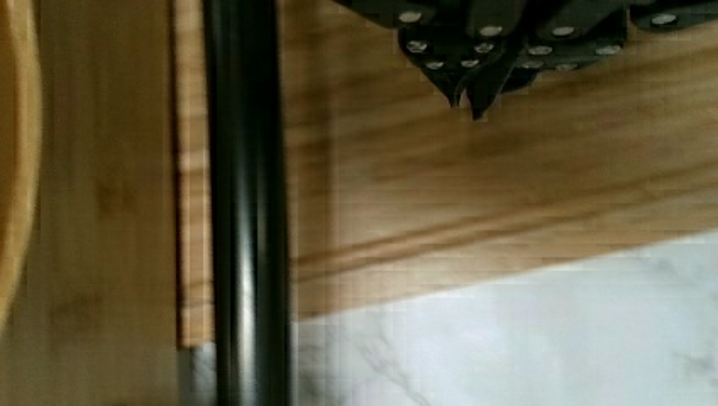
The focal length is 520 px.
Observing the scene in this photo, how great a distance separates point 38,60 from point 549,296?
0.20 meters

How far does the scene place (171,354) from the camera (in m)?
0.20

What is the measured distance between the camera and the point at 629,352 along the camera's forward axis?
211mm

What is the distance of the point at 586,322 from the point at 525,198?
5.7 cm

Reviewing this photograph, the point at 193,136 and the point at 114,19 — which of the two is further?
the point at 193,136

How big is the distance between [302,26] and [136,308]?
0.423 ft

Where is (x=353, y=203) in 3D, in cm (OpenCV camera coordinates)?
(-0.6, 0.3, 21.5)

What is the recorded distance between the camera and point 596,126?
20.7 cm

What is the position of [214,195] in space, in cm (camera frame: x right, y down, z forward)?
(-4.2, -0.1, 14.5)

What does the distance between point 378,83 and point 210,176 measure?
0.09 m

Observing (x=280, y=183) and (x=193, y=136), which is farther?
(x=193, y=136)

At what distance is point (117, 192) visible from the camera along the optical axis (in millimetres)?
175

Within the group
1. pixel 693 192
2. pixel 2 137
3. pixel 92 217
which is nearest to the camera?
pixel 2 137

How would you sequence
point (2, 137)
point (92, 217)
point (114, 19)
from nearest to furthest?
point (2, 137)
point (92, 217)
point (114, 19)

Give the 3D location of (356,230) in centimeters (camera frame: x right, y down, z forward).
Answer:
(-0.4, 1.4, 21.4)

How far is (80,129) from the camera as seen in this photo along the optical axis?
157 millimetres

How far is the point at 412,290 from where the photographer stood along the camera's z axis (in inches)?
8.28

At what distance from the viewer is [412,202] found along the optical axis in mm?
212

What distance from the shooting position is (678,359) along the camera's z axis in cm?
20.9

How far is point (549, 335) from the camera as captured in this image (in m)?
0.21

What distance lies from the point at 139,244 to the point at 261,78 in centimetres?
8.1

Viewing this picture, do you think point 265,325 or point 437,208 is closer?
point 265,325

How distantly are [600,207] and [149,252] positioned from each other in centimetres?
17.2
